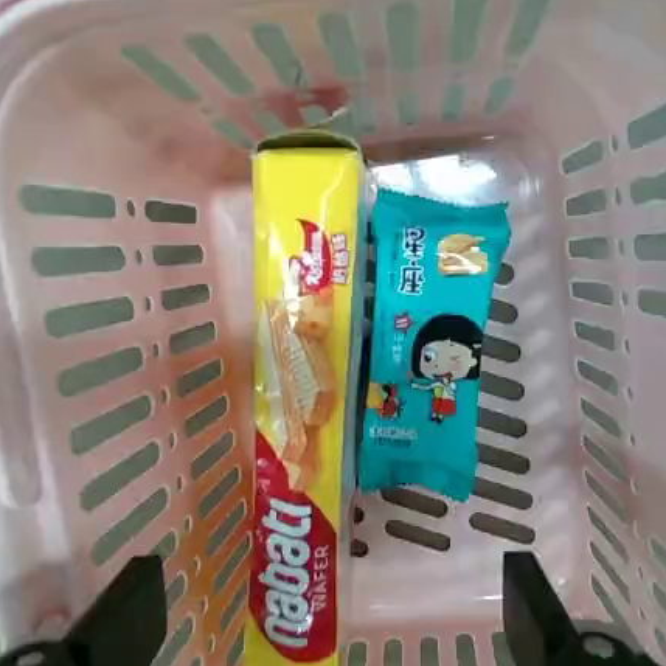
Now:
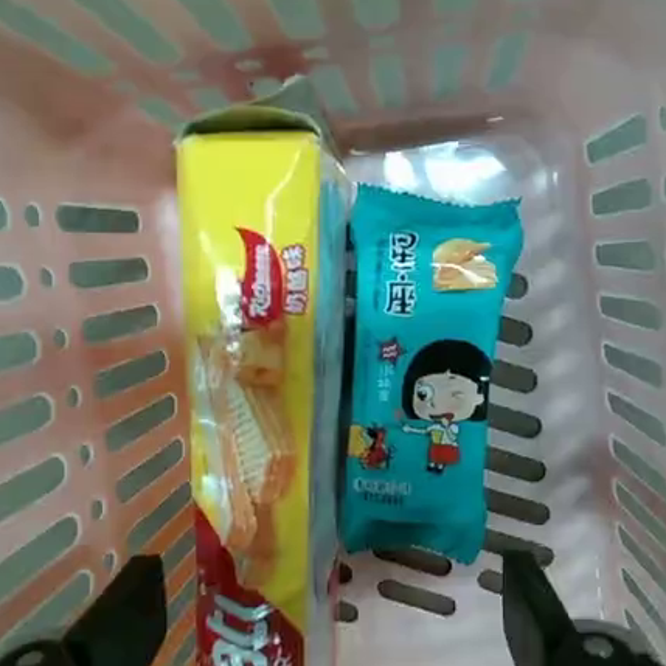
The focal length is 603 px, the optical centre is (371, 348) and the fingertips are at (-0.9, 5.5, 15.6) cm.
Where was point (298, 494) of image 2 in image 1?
[337, 420]
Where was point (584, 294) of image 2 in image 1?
[559, 280]
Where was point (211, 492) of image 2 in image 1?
[271, 418]
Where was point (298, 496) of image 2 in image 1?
[337, 421]
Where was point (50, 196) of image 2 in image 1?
[142, 193]
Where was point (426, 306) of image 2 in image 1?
[432, 287]
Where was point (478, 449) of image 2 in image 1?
[472, 404]
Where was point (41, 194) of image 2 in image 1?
[136, 191]
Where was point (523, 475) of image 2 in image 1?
[509, 432]
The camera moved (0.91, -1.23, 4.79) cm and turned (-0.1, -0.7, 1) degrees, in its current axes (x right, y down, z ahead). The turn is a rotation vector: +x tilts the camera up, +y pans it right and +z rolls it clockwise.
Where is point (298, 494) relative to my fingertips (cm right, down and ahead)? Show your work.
Same point in image 1: (337, 420)
Lens distortion: small
Without the rotation = (337, 420) rotated by (0.1, 0.7, -1) degrees = (346, 419)
Disparity in y = 419 - 494 = -75 px
Pixels from centre = 419 - 348 = 71 px
Depth = (focal length * move down - pixels from centre * move ahead) / disparity = (603 * (-1.23) - 71 * 4.79) / (-75) = (-741.69 - 340.09) / (-75) = -1081.78 / (-75) = 14.4 cm
Right of the camera = (x - centre x) * depth / focal length = (298 - 371) * 14.4 / 603 = -1.7 cm
Down from the camera = (y - centre y) * depth / focal length = (494 - 348) * 14.4 / 603 = 3.5 cm
Offset = (right, down, depth) - fingertips = (-1.7, 3.5, 14.4) - (-0.9, 5.5, 15.6) = (-0.8, -2.0, -1.2) cm
If I closed now, would that point be between the fingertips? no
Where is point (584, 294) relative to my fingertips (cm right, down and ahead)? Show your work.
Same point in image 1: (559, 280)
Lens distortion: small
Without the rotation = (559, 280) rotated by (0.1, 0.7, -1) degrees = (566, 275)
Disparity in y = 275 - 294 = -19 px
Pixels from centre = 275 - 348 = -73 px
Depth = (focal length * move down - pixels from centre * move ahead) / disparity = (603 * (-1.23) - (-73) * 4.79) / (-19) = (-741.69 - (-349.67)) / (-19) = -392.02 / (-19) = 20.6 cm
Right of the camera = (x - centre x) * depth / focal length = (584 - 371) * 20.6 / 603 = 7.3 cm
Down from the camera = (y - centre y) * depth / focal length = (294 - 348) * 20.6 / 603 = -1.8 cm
Offset = (right, down, depth) - fingertips = (7.3, -1.8, 20.6) - (-0.9, 5.5, 15.6) = (8.2, -7.3, 5.0) cm
If I closed now, would that point be between the fingertips? no
